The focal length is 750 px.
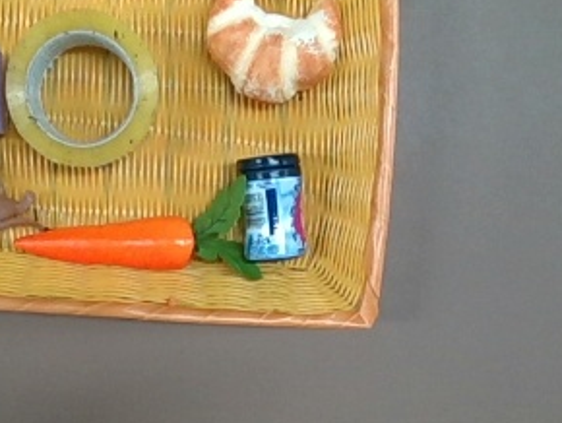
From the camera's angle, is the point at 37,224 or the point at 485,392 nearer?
the point at 37,224

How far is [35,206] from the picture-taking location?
590mm

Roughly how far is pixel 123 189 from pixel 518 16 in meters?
0.34

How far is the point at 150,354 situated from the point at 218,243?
0.363ft

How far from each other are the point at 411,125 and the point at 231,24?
0.17m

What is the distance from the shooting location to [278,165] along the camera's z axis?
0.57m

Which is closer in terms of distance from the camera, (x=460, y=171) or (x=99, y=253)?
(x=99, y=253)

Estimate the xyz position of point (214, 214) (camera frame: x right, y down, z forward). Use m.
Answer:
(-0.053, 0.003, 0.587)

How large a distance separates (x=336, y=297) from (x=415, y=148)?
13.9 centimetres

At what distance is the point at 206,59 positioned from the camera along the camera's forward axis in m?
0.61

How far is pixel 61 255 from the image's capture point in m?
0.57

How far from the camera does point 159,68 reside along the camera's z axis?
0.60 m

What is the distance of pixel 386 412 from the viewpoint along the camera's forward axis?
634 mm

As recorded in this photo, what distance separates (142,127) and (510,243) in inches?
12.37

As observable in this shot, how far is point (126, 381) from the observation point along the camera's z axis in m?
0.60

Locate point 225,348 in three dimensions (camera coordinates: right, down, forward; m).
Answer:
(-0.046, 0.113, 0.614)

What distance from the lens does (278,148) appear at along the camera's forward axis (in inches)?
24.23

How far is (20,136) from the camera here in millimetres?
586

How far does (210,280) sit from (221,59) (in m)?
0.17

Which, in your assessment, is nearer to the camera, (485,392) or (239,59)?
(239,59)

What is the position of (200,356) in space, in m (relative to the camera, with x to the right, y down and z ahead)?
(-0.067, 0.119, 0.611)
